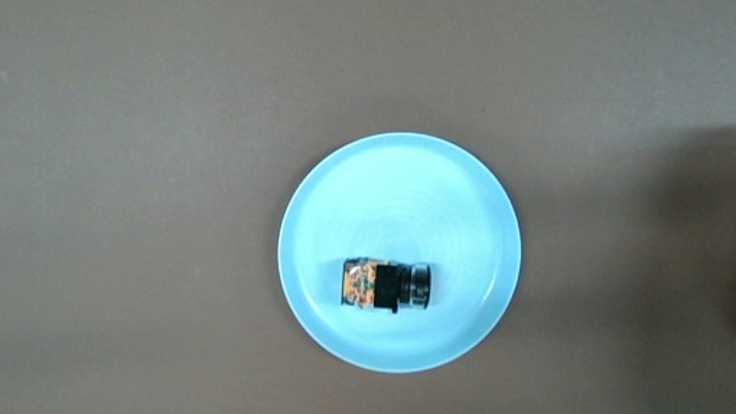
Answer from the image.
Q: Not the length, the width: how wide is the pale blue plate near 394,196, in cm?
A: 18.6
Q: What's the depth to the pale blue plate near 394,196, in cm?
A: 43.6
